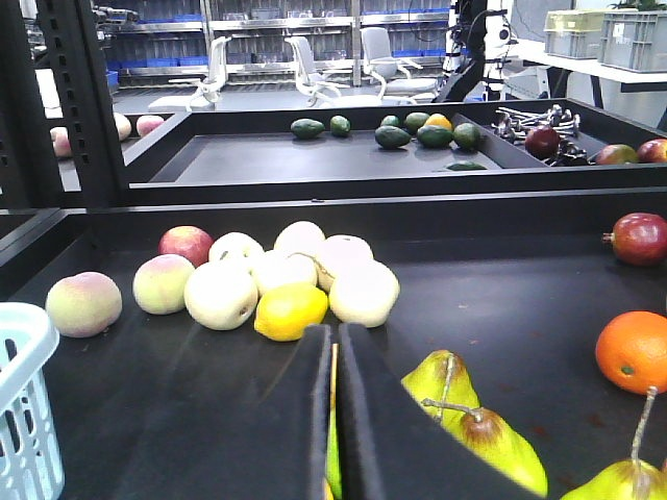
Question: left or right to line up w/ the basket located at [31, 466]?
Answer: Left, no doubt.

Question: Do the fingers need to come up or go down in the wrist cam's view to aim at the basket located at [31, 466]?
Answer: Head down to aim at the basket located at [31, 466].

Question: Range to the basket located at [31, 466]?
Answer: Roughly 36.6 centimetres.

